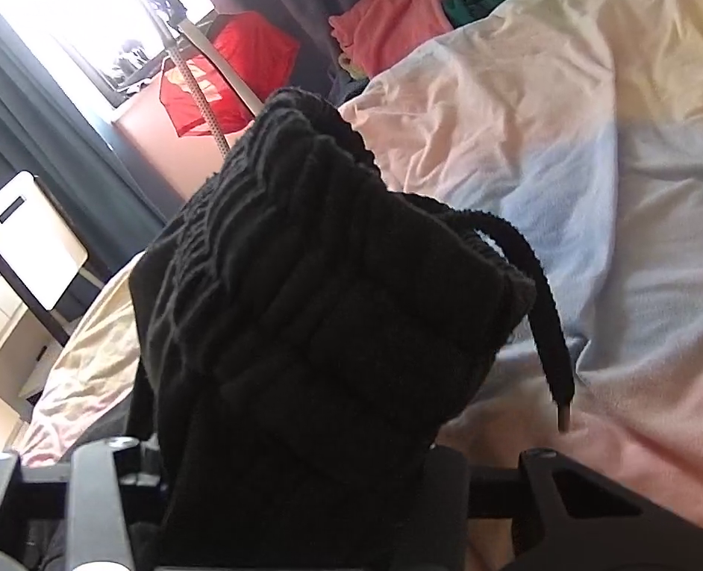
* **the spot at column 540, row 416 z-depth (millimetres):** 272
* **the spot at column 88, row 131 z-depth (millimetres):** 1854
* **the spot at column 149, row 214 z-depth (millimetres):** 2025
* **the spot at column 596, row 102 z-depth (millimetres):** 453
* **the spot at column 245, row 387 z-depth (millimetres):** 83
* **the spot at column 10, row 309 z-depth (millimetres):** 1580
